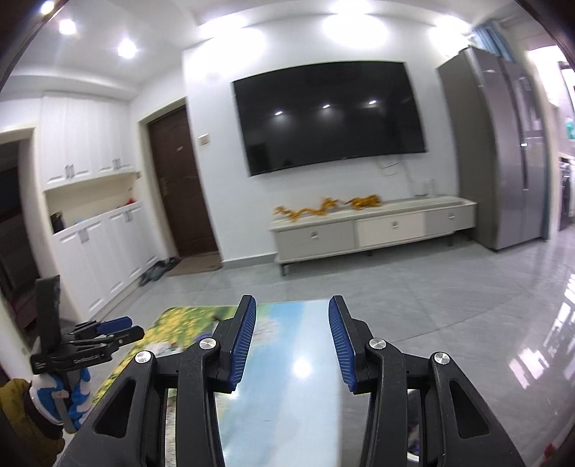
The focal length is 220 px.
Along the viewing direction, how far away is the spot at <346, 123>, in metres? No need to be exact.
1.55 m

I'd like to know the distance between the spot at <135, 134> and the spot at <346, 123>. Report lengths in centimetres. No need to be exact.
256 cm

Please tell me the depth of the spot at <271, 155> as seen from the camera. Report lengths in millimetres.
1680 mm

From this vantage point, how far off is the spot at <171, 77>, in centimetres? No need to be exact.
180 cm

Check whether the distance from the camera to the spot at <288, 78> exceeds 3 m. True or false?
false

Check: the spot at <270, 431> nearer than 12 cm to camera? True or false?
false

